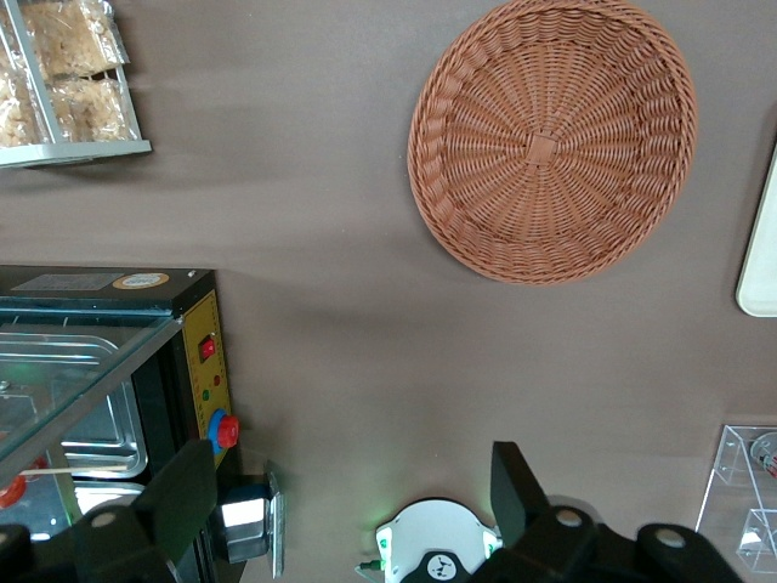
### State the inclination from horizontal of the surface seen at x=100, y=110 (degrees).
10

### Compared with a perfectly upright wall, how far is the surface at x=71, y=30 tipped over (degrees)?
84

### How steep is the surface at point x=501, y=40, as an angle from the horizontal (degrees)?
56

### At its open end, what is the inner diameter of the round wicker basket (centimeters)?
27.8

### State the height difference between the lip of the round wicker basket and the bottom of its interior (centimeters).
4.9

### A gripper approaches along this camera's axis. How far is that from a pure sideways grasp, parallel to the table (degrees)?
70

